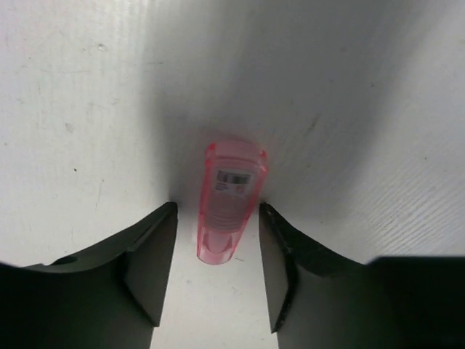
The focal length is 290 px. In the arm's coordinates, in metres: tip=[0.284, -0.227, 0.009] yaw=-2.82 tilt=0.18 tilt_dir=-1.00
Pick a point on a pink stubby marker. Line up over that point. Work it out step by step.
Pink stubby marker: at (229, 200)
Where the gripper would land: (216, 209)
Gap right in the image ~ 0.007 m
Gap up in the image ~ 0.018 m
Image right, in the arm's axes = (cos(yaw), sin(yaw)) = (cos(-2.82), sin(-2.82)) = (-0.949, -0.316)
Image up, in the arm's axes = (-sin(yaw), cos(yaw)) = (0.316, -0.949)
Move = gap right * image right + gap up * image up = 0.007 * (-0.949, -0.316) + 0.018 * (0.316, -0.949) = (-0.001, -0.019) m
Target = tip + move = (0.284, -0.227) + (-0.001, -0.019) = (0.283, -0.246) m
Distance to move = sqrt((-0.001)**2 + (-0.019)**2) = 0.019 m
Lined up before the move (within 0.02 m)? 0.019 < 0.02, so yes
